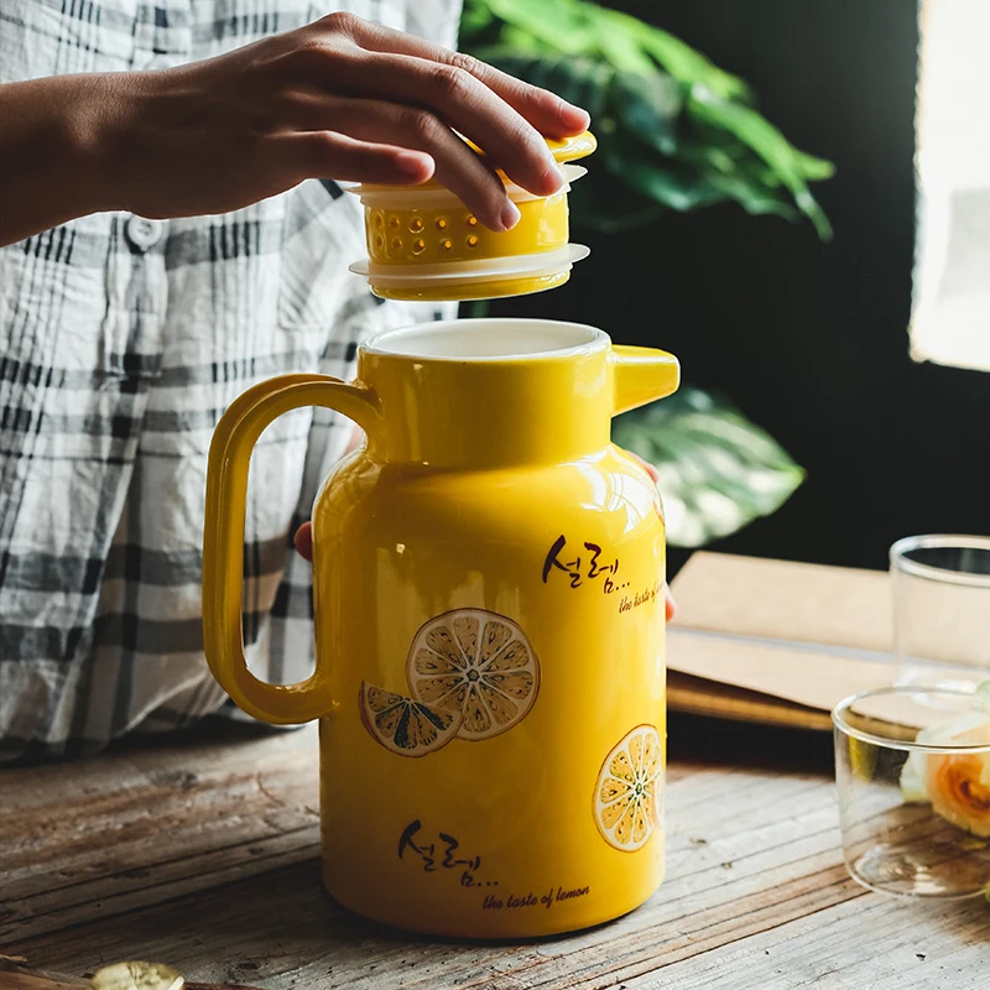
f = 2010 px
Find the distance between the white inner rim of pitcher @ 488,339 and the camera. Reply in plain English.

The white inner rim of pitcher @ 488,339 sits about 75.3 centimetres away.

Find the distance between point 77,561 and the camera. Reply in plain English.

Estimated at 84.8 centimetres.

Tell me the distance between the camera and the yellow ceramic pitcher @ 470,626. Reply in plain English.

Looks like 68.4 centimetres.

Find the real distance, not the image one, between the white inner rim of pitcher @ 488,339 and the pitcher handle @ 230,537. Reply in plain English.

Roughly 12.3 centimetres.

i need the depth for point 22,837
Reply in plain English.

I'd estimate 78.7 centimetres.

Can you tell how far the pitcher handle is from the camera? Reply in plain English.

72.0 centimetres.

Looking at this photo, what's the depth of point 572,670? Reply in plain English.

Estimated at 69.4 centimetres.

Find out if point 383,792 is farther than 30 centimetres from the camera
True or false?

True

